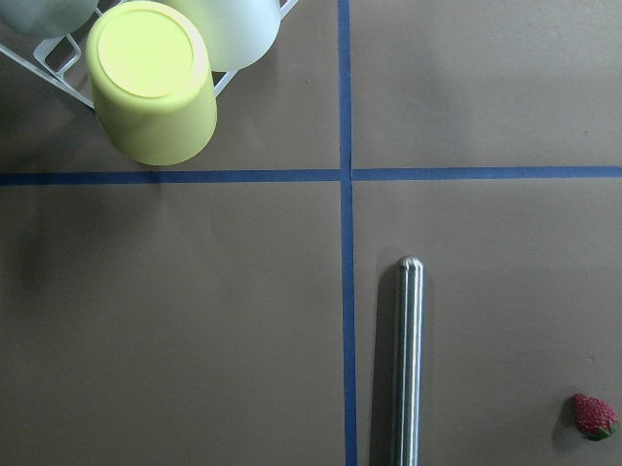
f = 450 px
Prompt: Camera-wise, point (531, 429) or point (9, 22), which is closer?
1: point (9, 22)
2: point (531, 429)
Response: 1

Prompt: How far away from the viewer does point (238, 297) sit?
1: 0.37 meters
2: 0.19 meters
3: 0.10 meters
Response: 1

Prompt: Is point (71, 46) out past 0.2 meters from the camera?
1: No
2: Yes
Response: 2

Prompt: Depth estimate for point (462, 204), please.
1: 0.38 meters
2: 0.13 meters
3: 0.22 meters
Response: 1

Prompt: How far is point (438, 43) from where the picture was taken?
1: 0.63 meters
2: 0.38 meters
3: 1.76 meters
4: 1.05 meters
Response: 2

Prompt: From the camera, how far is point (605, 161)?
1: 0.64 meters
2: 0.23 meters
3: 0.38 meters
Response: 3

